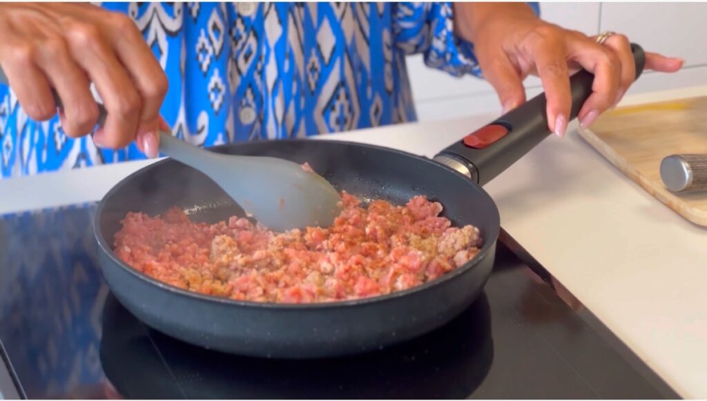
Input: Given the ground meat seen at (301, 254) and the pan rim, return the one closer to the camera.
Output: The pan rim.
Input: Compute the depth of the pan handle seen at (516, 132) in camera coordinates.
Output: 920 mm.
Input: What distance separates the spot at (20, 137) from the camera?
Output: 1145 mm.
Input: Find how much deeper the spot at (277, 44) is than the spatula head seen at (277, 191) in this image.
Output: 283 mm.
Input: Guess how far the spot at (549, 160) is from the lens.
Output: 1024 mm.
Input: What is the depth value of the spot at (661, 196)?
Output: 941 mm.
